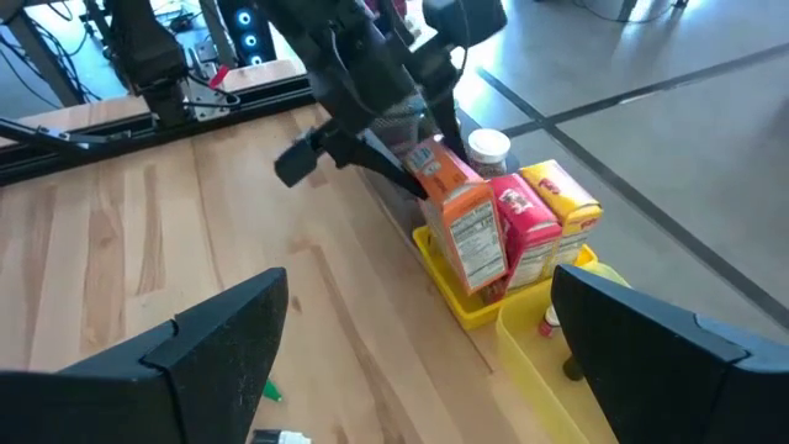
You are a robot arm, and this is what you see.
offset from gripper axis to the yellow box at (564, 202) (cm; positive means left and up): [-13.6, -5.1]
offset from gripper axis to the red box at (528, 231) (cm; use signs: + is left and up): [-10.0, -6.7]
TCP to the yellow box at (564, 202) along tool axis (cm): 22.9
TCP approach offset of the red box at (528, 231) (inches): 8.1
